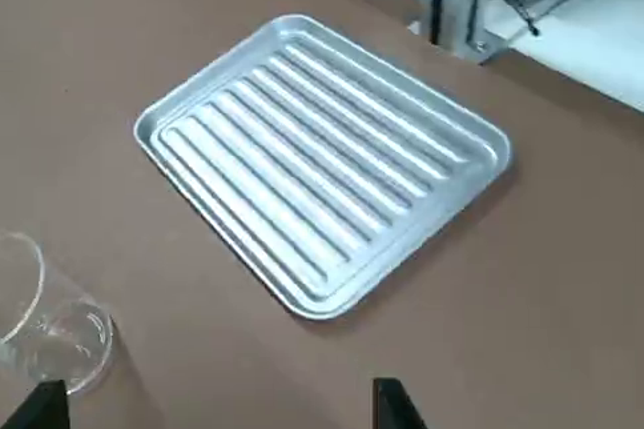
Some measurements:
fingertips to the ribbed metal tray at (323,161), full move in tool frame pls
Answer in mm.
63 right / 56 up / 257 forward

